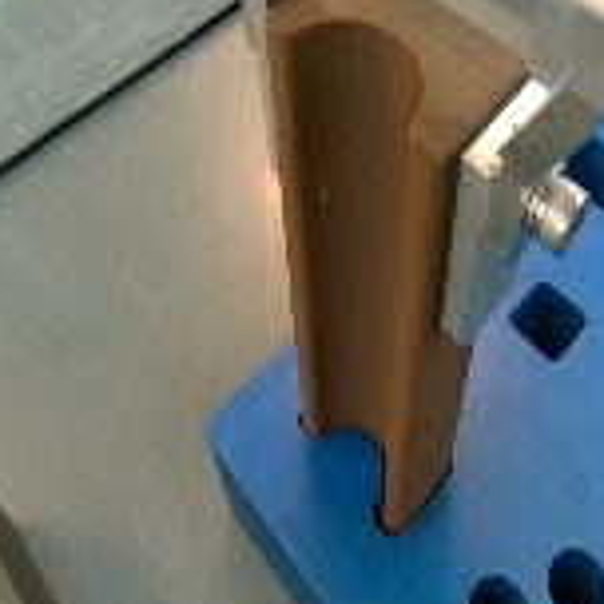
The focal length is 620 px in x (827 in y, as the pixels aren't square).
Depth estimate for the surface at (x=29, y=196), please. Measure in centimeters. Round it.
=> It's about 38 centimeters away.
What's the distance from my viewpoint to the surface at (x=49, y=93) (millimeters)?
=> That's 397 millimeters.
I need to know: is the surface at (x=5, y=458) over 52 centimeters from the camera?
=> Nope
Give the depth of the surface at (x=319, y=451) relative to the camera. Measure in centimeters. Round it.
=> It's roughly 21 centimeters from the lens.
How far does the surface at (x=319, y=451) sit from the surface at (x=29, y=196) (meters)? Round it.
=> Somewhere around 0.25 meters.
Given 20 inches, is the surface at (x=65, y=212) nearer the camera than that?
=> Yep
